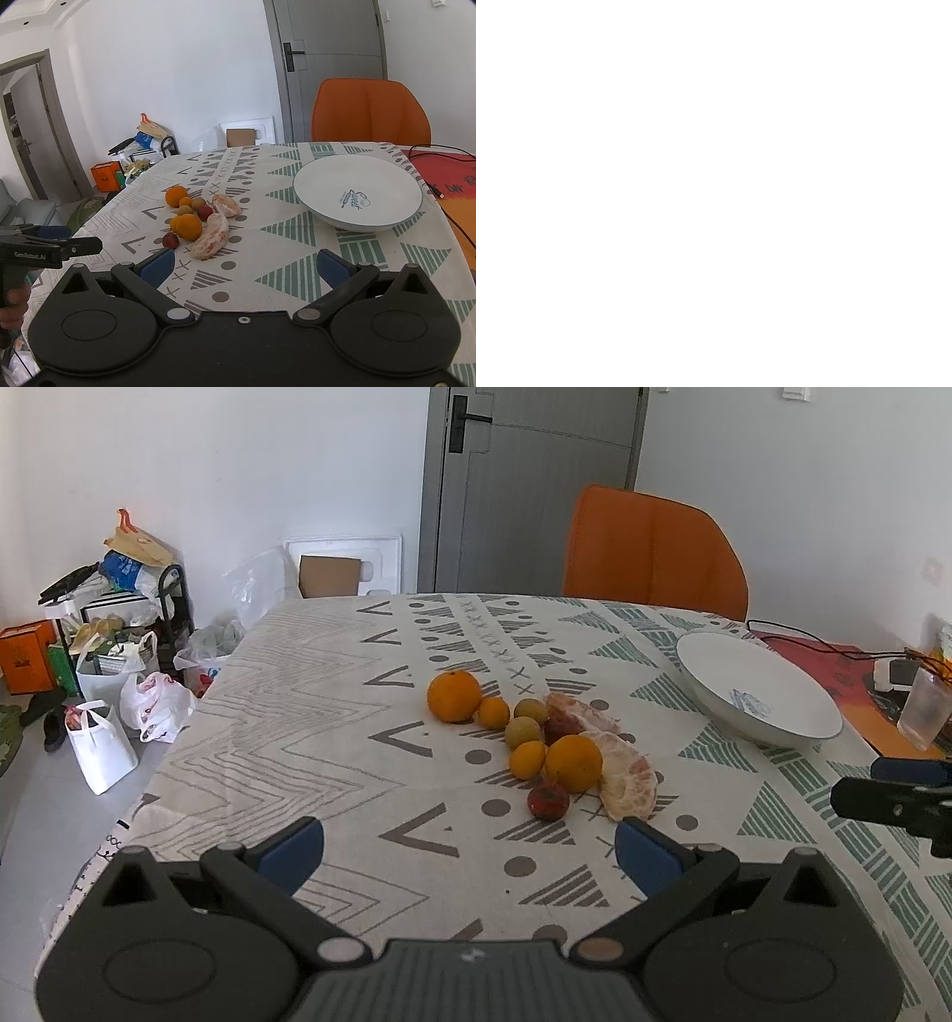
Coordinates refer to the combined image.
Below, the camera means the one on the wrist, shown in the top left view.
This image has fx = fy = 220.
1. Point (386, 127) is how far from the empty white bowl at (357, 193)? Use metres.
0.550 m.
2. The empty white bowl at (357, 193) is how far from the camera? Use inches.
13.3 in.
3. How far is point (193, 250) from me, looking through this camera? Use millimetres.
287 mm.
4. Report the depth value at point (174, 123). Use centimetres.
191.6 cm.
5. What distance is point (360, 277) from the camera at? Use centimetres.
7.4 cm.
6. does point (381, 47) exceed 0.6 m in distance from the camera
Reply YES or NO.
YES.
